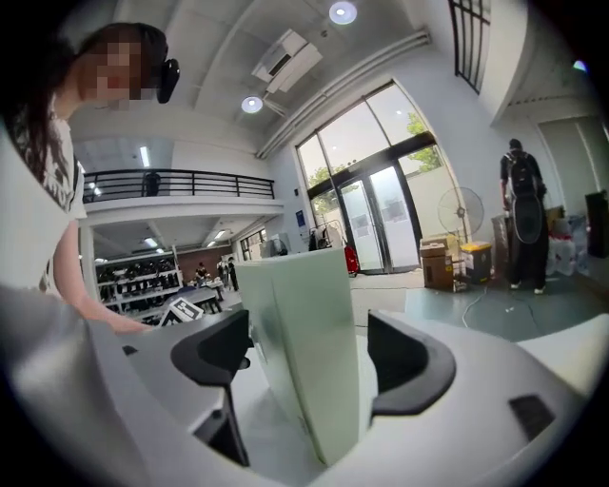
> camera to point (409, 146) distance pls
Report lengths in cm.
Roughly 224.2 cm.
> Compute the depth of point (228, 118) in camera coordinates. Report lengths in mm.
Roughly 3651 mm from the viewpoint.
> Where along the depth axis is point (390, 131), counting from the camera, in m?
Looks like 2.460 m.
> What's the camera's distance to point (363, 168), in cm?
Looks like 304.1 cm.
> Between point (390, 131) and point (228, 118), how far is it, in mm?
Approximately 4960 mm.
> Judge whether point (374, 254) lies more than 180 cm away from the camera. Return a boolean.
true
